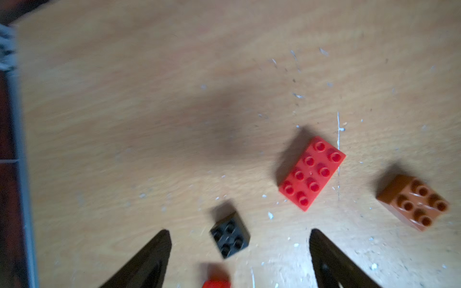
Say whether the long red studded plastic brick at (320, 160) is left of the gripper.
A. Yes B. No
B.
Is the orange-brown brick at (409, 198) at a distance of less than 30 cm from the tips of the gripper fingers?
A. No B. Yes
B.
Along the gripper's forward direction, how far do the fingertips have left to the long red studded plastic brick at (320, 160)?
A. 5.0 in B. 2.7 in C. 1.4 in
B.
